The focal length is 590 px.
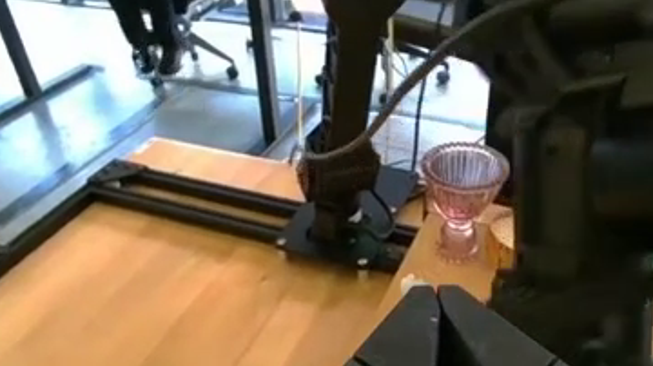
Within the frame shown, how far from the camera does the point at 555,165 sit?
0.722 ft

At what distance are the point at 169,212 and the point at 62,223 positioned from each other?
142 millimetres

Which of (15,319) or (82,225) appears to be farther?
(82,225)

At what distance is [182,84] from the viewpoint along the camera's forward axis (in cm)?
320.9

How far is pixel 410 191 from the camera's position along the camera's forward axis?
2.659ft

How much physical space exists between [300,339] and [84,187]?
0.421 meters

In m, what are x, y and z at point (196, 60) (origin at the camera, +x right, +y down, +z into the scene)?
(-0.710, -0.676, 3.365)

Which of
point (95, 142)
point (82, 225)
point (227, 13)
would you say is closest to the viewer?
point (82, 225)

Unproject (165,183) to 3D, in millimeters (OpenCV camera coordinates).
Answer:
(-227, 2, 864)

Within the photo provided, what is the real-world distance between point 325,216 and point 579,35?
50.5cm

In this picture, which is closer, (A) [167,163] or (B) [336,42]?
(B) [336,42]

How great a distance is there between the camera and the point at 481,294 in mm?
466

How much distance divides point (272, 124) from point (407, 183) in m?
1.833

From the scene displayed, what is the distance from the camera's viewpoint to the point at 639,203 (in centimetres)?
18.9

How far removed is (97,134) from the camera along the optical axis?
2804 millimetres

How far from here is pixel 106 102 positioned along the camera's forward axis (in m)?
3.069

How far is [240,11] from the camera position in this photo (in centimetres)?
336.9

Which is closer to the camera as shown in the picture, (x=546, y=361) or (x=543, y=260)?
(x=546, y=361)

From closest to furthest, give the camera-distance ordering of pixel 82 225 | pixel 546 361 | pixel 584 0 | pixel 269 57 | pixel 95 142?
pixel 546 361 → pixel 584 0 → pixel 82 225 → pixel 269 57 → pixel 95 142

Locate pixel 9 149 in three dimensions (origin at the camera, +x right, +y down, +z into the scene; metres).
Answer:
(-1.392, -0.145, 2.722)

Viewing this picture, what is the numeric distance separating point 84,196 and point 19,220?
1641 millimetres

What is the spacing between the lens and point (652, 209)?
7.28 inches

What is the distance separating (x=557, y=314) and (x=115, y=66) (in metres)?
3.523
